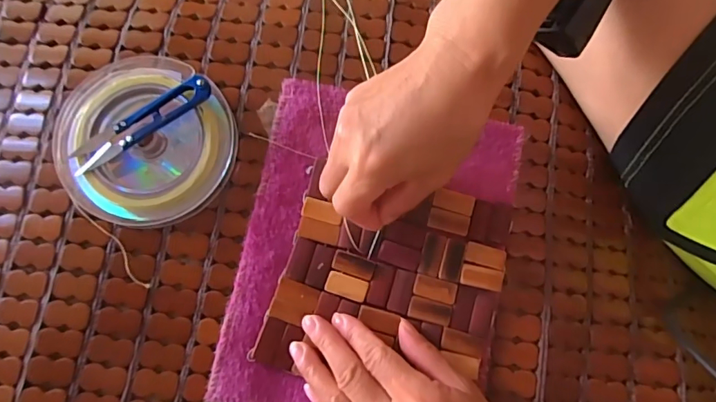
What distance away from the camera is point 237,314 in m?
0.310

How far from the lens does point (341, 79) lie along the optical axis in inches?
13.63

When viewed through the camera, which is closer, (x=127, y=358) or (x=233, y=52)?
(x=127, y=358)

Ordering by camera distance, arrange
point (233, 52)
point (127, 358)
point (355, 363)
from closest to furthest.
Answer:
point (355, 363)
point (127, 358)
point (233, 52)

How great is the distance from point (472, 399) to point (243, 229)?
0.180 m

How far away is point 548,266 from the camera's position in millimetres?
329

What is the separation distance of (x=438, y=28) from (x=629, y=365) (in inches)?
10.11

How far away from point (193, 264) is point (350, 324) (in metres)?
0.115

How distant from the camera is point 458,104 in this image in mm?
244

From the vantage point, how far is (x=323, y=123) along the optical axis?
33.4cm

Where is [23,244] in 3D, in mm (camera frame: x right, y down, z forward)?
(-226, 30, 319)

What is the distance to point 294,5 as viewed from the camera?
1.196ft

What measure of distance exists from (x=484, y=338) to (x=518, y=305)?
0.033 metres

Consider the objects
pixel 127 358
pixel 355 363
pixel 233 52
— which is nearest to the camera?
pixel 355 363

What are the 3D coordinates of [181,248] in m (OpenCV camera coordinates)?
(-0.120, 0.032, 0.322)

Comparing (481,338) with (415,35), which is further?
(415,35)

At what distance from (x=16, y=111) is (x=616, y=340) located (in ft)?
1.478

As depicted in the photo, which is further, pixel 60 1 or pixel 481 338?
pixel 60 1

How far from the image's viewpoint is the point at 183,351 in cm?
31.3

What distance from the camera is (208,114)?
0.323 metres

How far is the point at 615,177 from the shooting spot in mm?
359

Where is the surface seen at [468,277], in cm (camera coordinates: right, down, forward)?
(7.4, 5.1, 31.7)

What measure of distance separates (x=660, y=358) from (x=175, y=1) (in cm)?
43.7
